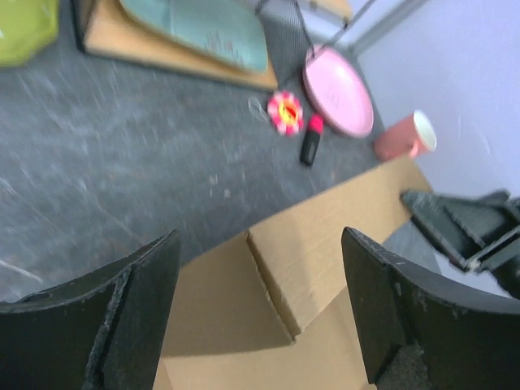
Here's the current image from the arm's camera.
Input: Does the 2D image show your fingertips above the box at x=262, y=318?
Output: Yes.
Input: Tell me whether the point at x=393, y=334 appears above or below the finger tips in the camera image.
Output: In the camera image, the point at x=393, y=334 is below the finger tips.
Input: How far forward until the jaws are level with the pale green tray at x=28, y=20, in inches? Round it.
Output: 10 in or so.
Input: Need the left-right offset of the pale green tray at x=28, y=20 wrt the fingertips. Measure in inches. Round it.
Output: Roughly 9 in left.
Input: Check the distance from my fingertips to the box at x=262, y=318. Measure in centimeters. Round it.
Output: approx 5 cm
